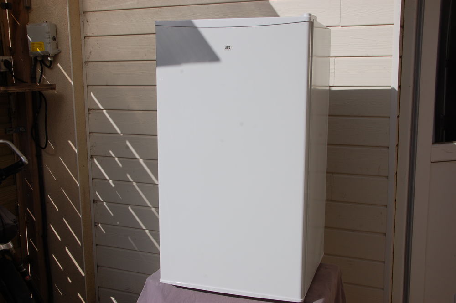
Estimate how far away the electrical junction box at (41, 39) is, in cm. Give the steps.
Edge pixels: (43, 22), (43, 56)
Physical span ≈ 18.5 cm
Apparent span = 56 - 22 = 34 px
Focal length ≈ 490 px
Distance from the camera = focal length × physical span / apparent span = 490 × 18.5 / 34 = 266.6 cm
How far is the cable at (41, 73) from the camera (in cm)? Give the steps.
Edge pixels: (41, 61), (40, 84)
Physical span ≈ 12.8 cm
Apparent span = √((41 - 40)² + (84 - 61)²) = 23 px
Distance from the camera = focal length × physical span / apparent span = 490 × 12.8 / 23 = 272.7 cm
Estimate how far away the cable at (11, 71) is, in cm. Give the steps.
Edge pixels: (4, 59), (22, 83)
Physical span ≈ 16.4 cm
Apparent span = √((22 - 4)² + (83 - 59)²) = 30 px
Distance from the camera = focal length × physical span / apparent span = 490 × 16.4 / 30 = 267.9 cm
